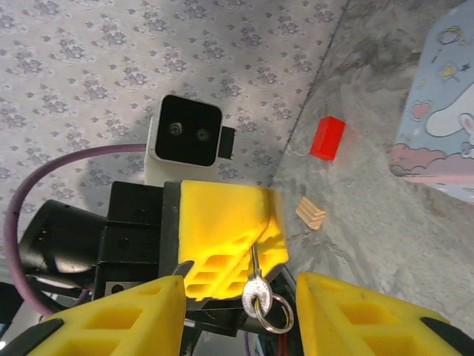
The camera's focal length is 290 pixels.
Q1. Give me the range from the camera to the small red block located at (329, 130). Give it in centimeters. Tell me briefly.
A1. Looking through the camera, the small red block located at (329, 130) is about 43.5 cm away.

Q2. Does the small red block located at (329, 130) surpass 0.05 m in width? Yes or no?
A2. No

